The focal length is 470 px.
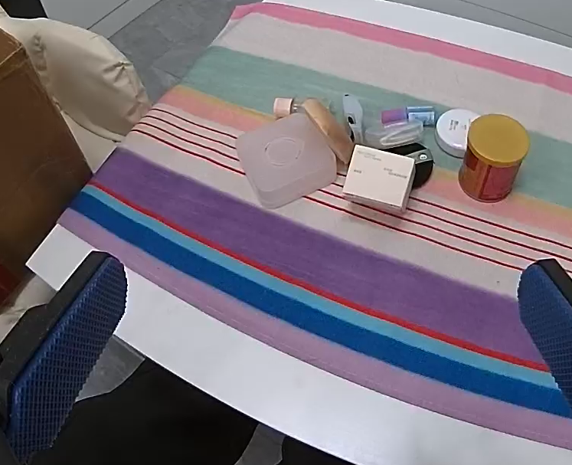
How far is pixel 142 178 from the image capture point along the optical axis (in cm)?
47.0

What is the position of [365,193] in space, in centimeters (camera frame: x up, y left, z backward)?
(3.1, -6.4, -37.6)

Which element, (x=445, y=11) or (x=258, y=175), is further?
(x=445, y=11)

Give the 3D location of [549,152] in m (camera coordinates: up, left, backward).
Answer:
(0.071, -0.268, -0.424)

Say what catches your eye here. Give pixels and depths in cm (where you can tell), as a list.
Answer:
- gold-lidded red jar (491,158): 36.0 cm
- translucent pink box (289,160): 43.0 cm
- white round tin (455,129)
- white carton (380,175): 37.3 cm

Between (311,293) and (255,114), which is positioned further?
(255,114)

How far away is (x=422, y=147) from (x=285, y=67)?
7.91 inches

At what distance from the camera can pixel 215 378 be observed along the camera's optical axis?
0.36 m

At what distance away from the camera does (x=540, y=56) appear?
1.630 feet

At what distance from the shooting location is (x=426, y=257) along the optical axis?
390 mm

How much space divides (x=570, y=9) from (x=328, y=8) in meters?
0.84

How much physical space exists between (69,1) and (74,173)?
1046 millimetres

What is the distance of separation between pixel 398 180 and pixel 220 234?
165mm

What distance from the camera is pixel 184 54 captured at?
1303 millimetres

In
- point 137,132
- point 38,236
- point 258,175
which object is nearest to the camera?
point 258,175

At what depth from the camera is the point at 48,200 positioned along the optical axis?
1.507 ft

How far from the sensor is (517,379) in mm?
323

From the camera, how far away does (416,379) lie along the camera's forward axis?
13.32 inches
